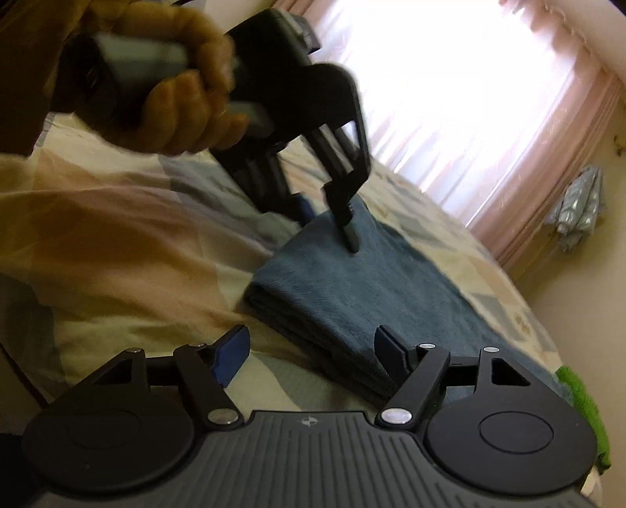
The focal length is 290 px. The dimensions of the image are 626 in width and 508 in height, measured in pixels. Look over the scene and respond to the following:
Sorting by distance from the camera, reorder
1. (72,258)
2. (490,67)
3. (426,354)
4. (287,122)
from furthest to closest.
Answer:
1. (490,67)
2. (287,122)
3. (72,258)
4. (426,354)

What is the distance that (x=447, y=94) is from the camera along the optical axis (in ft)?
5.06

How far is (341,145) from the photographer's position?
18.6 centimetres

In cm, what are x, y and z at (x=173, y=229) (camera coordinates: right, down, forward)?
(-8.9, -2.3, 17.0)

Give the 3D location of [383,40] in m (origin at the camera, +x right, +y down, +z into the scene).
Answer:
(0.469, -1.514, 1.486)

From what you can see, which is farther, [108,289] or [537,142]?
[537,142]

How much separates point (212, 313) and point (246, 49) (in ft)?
0.57

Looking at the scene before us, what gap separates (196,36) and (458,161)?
199.1 cm

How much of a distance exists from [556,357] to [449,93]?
5.572ft

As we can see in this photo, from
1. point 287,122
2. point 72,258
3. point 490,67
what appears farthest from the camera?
point 490,67

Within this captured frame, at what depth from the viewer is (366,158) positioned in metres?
0.18

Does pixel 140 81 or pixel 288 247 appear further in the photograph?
pixel 288 247

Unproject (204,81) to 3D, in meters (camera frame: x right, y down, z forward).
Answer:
(-0.058, -0.098, 0.126)

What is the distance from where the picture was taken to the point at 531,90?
4.363 feet

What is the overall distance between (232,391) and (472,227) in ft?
6.95

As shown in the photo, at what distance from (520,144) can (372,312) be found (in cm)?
211.7

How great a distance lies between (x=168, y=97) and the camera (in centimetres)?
11.0

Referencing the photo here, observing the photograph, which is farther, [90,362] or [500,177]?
[500,177]

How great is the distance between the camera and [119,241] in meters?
0.14

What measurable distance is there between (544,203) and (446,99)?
3.285ft

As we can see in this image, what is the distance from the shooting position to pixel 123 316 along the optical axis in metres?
0.12

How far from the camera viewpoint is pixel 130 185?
179 mm

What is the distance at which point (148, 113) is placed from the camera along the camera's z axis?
0.11m
